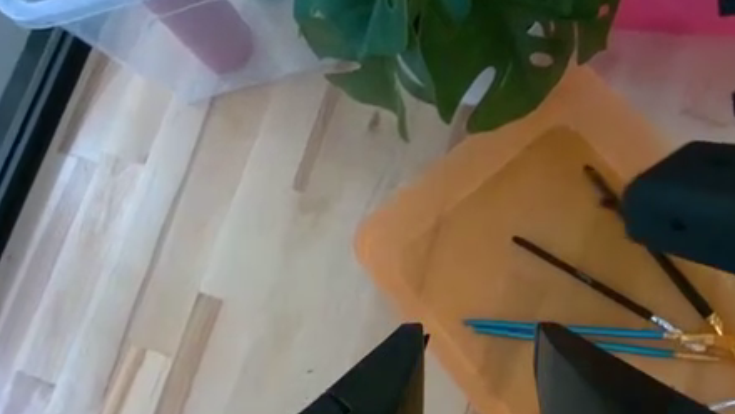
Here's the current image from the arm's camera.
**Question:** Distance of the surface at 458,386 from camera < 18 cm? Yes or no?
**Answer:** No.

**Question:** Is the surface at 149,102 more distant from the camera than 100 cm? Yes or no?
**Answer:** No.

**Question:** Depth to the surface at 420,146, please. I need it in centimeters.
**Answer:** 41.5 cm.

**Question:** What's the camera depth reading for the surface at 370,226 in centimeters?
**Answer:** 40.7 cm.

